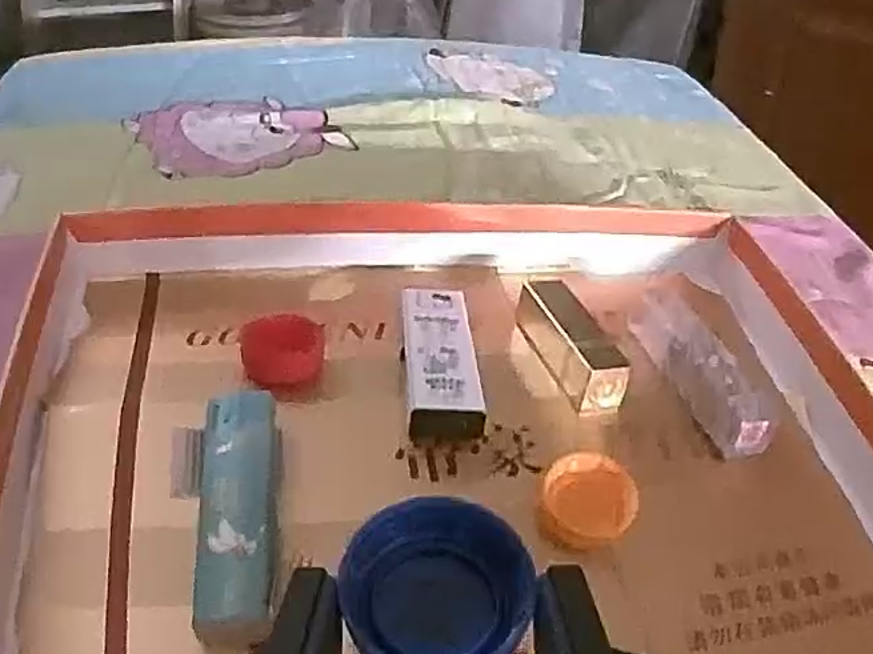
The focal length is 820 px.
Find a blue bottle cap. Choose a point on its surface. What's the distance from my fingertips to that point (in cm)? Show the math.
Where the fingertips would meet: pixel (440, 592), depth ≈ 13.1 cm
Blue bottle cap: pixel (439, 588), depth ≈ 12.3 cm
Ahead = object depth - fingertip depth = 12.3 - 13.1 = -0.8 cm
Right of the fingertips ≈ 0.0 cm
Down from the fingertips ≈ -0.3 cm
Total distance = √(ahead² + right² + down²) = √((-0.8)² + 0.0² + (-0.3)²) = 0.9 cm
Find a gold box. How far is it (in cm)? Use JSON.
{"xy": [587, 365], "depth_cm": 28.3}
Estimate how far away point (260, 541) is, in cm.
21.9
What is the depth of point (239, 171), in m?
0.41
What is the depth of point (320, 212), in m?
0.32
